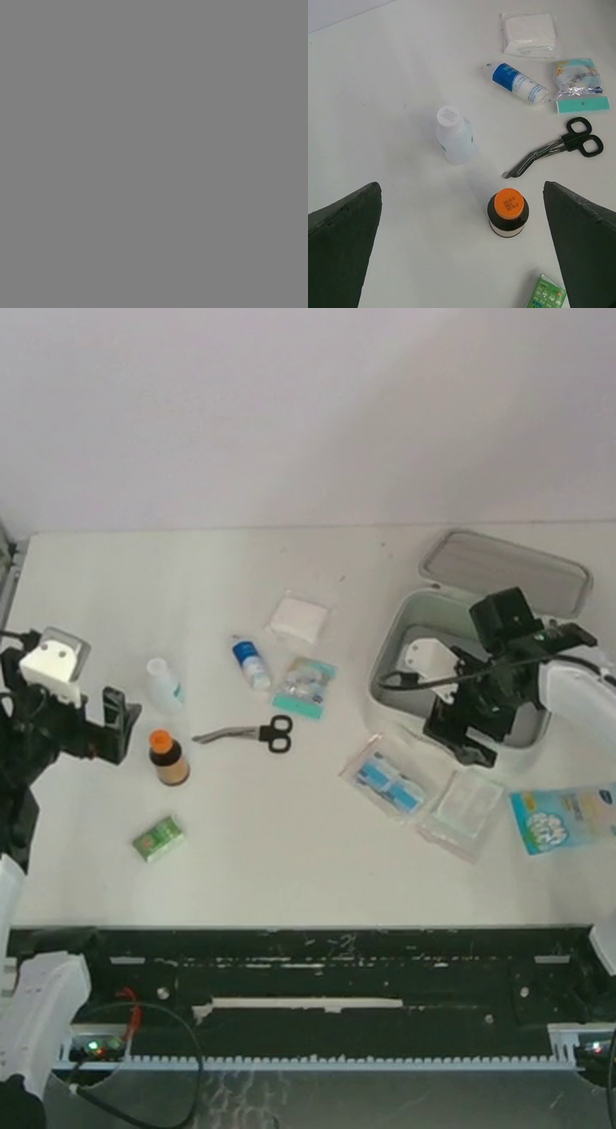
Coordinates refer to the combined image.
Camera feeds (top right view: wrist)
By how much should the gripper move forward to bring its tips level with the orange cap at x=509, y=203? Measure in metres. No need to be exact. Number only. 0.05
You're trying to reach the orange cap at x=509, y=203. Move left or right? right
